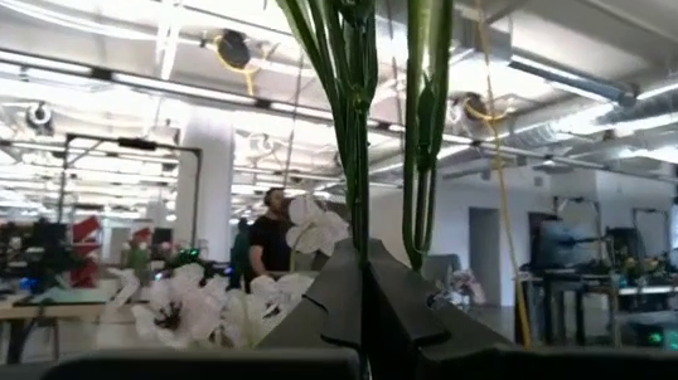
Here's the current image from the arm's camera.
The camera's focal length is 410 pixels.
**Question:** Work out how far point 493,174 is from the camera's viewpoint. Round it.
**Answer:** I'd say 512 centimeters.

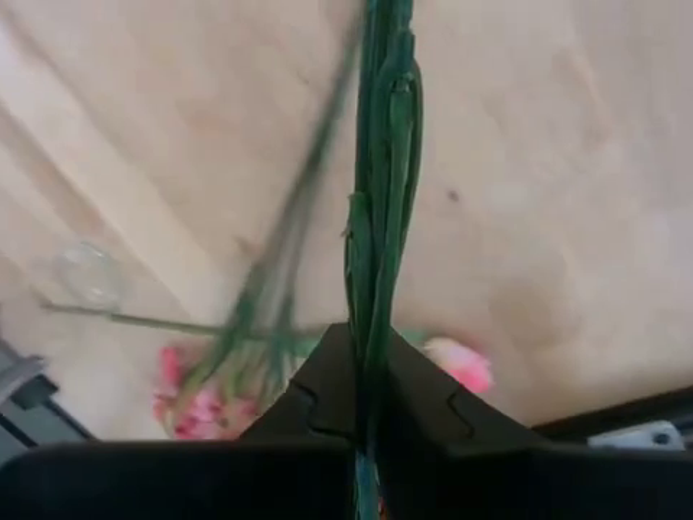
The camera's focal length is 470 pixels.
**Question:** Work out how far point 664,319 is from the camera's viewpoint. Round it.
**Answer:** I'd say 29 centimeters.

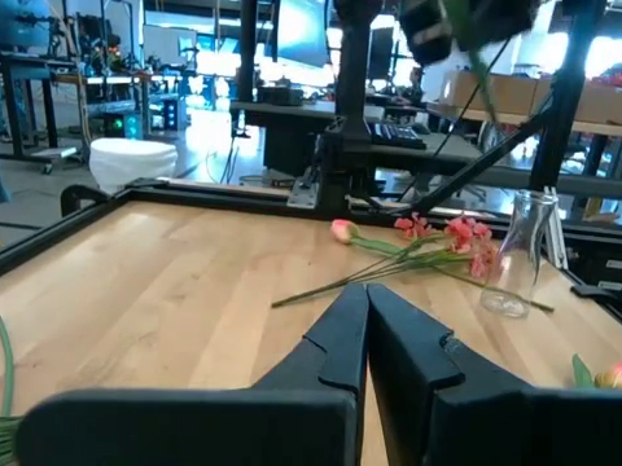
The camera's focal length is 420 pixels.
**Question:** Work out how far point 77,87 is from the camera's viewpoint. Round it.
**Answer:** I'd say 380 centimeters.

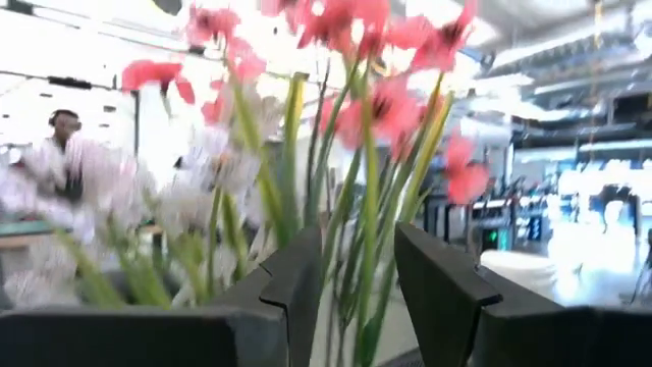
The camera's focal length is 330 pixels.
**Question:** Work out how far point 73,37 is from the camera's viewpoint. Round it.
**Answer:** I'd say 260 centimeters.

